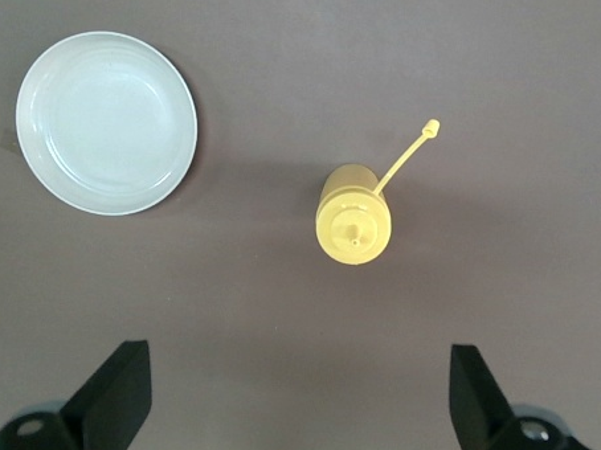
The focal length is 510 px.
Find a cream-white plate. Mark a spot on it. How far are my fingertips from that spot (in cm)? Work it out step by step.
Where the fingertips would meet: pixel (304, 356), depth ~ 16.4 cm
Cream-white plate: pixel (106, 114), depth ~ 56.9 cm
Forward = object depth - fingertip depth = 56.9 - 16.4 = 40.5 cm
Right of the fingertips ~ -24.7 cm
Down from the fingertips ~ -12.2 cm
Distance = sqrt(forward**2 + right**2 + down**2) = sqrt(40.5**2 + (-24.7)**2 + (-12.2)**2) = 49.0 cm
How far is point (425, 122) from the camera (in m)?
0.57
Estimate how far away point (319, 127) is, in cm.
57.1
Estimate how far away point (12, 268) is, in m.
0.60
